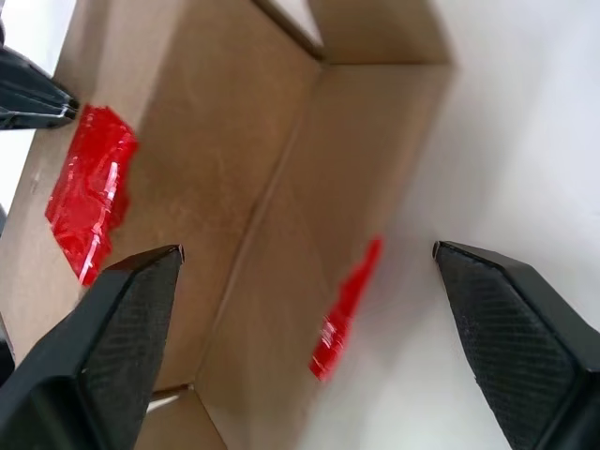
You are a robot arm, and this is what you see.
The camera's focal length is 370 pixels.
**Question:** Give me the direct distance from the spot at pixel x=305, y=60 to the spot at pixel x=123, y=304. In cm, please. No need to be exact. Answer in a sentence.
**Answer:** The real-world distance between the spot at pixel x=305, y=60 and the spot at pixel x=123, y=304 is approximately 10 centimetres.

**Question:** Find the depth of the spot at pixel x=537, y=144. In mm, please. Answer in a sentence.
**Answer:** The distance between the lens and the spot at pixel x=537, y=144 is 91 millimetres.

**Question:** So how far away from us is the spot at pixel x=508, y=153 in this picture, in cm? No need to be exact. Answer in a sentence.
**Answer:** The camera sees the spot at pixel x=508, y=153 at a depth of 9 centimetres.

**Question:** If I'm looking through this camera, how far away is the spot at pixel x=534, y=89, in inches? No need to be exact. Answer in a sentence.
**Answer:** In this image, the depth of the spot at pixel x=534, y=89 is roughly 4 inches.

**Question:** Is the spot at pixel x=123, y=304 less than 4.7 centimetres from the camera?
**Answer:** No.

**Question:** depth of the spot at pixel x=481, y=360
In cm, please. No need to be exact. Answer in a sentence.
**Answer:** The spot at pixel x=481, y=360 sits 8 centimetres from the camera.

